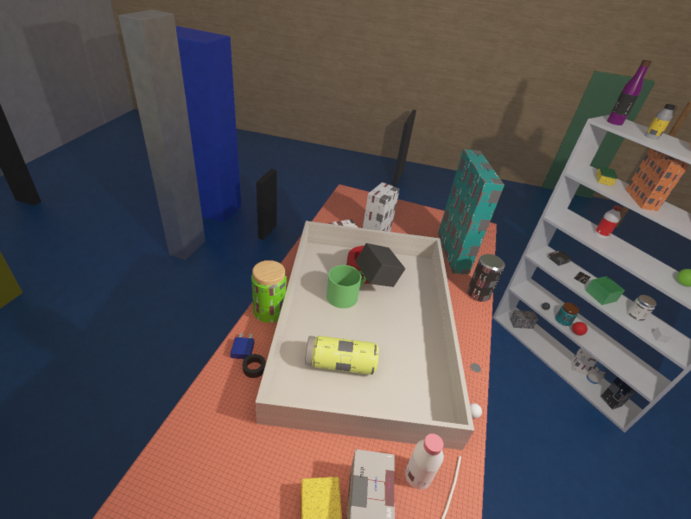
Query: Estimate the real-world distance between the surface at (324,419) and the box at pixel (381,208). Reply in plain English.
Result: Around 25.6 inches, point to point.
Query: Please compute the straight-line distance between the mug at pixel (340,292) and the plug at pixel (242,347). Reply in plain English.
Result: Roughly 10.5 inches.
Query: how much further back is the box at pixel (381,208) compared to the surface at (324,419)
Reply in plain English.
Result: I'd say 17.6 inches.
